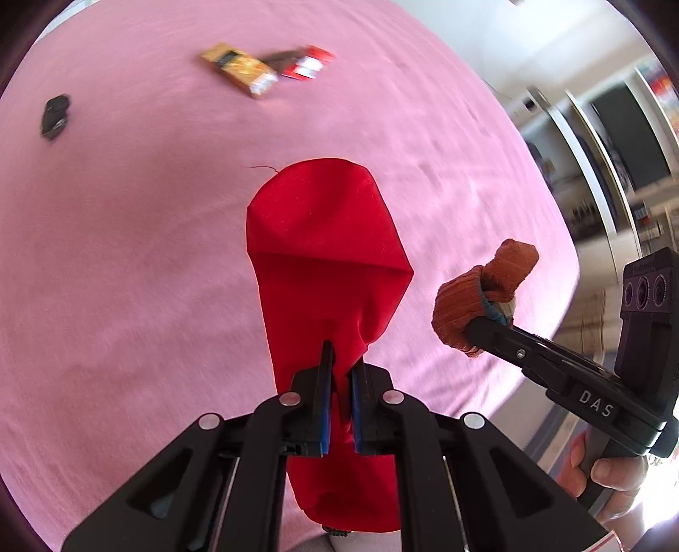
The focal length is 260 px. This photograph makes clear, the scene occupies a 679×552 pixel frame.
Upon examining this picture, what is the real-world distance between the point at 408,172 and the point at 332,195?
0.839 ft

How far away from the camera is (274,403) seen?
0.074 metres

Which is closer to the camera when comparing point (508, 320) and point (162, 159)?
point (508, 320)

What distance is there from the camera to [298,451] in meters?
0.064

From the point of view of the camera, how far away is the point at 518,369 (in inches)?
13.27

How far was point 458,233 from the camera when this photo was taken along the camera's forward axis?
0.327 metres

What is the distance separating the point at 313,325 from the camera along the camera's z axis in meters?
0.109

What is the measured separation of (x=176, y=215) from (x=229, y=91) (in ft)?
0.632

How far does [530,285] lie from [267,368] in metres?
0.431

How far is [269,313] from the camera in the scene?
116 millimetres

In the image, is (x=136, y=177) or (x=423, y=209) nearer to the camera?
(x=136, y=177)

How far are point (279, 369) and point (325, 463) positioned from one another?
5.1cm

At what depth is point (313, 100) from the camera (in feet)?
0.951

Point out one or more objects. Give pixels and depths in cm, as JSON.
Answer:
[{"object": "pink bedspread", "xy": [127, 254], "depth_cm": 19.2}]

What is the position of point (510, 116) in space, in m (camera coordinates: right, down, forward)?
(0.942, -0.926, 0.979)

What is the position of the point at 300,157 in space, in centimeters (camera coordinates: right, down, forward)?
(-4.4, -14.4, 26.9)

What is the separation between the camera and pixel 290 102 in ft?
0.912

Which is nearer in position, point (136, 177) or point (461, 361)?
point (136, 177)
